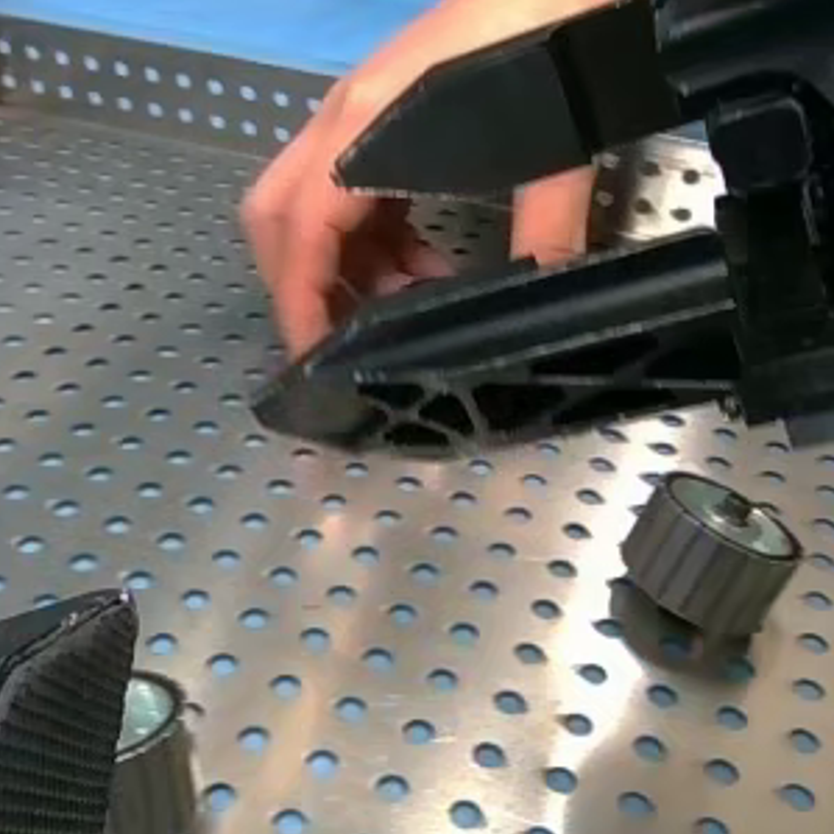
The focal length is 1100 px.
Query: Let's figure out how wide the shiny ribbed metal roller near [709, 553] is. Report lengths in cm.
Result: My estimate is 3.4 cm.
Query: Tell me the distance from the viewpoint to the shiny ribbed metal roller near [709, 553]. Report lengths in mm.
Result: The shiny ribbed metal roller near [709, 553] sits about 232 mm away.
